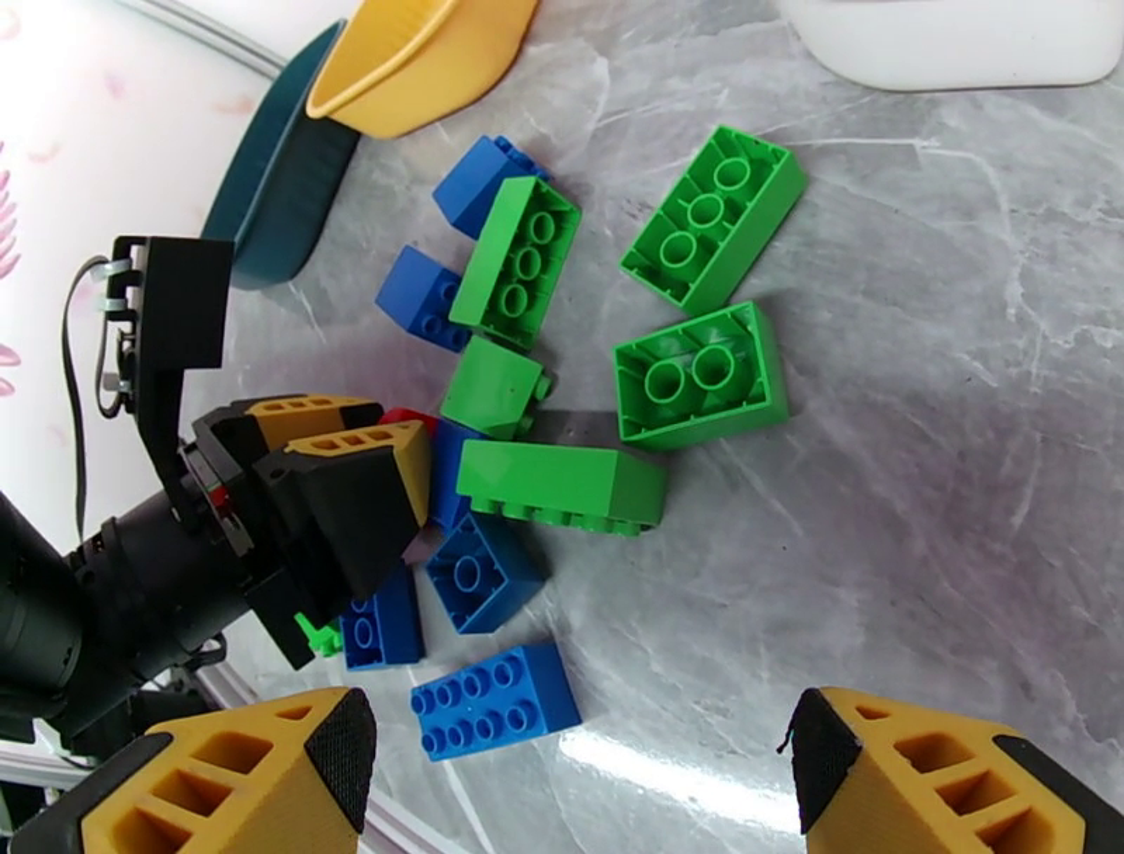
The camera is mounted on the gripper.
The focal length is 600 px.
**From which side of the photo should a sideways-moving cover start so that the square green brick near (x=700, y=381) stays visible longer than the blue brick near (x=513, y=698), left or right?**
left

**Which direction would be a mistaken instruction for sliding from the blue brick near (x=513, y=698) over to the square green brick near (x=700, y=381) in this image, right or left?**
left

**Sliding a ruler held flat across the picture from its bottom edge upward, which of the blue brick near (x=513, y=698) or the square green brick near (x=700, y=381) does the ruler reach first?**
the blue brick

